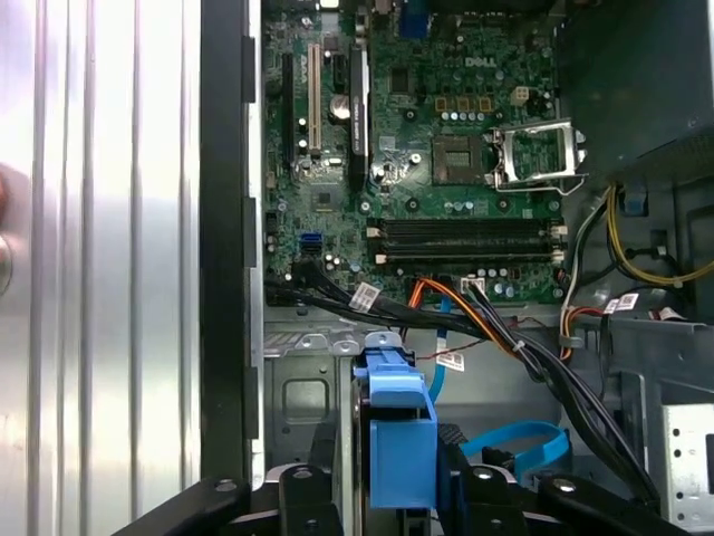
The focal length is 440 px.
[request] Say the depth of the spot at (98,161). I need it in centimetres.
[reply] 37.3
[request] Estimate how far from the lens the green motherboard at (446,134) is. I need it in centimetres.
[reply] 36.5
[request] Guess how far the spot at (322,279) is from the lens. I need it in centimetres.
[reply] 29.9
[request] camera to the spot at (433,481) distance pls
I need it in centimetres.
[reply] 12.3
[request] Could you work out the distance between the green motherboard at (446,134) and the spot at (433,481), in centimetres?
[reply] 30.2
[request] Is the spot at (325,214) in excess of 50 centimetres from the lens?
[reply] no
